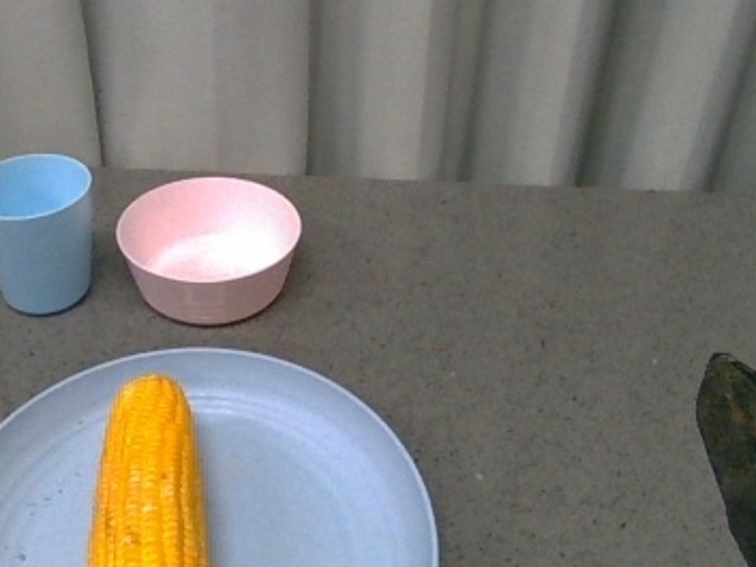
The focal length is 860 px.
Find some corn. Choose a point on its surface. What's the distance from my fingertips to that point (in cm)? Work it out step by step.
Where the fingertips would meet: pixel (327, 375), depth ≈ 10.0 cm
Corn: pixel (146, 527), depth ≈ 35.0 cm
Ahead = object depth − fingertip depth = 35.0 − 10.0 = 25.0 cm
Right of the fingertips ≈ -5.5 cm
Down from the fingertips ≈ 11.9 cm
Distance = √(ahead² + right² + down²) = √(25.0² + (-5.5)² + 11.9²) = 28.2 cm
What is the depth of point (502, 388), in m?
0.49
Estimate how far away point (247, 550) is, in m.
0.39
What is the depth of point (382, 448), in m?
0.42
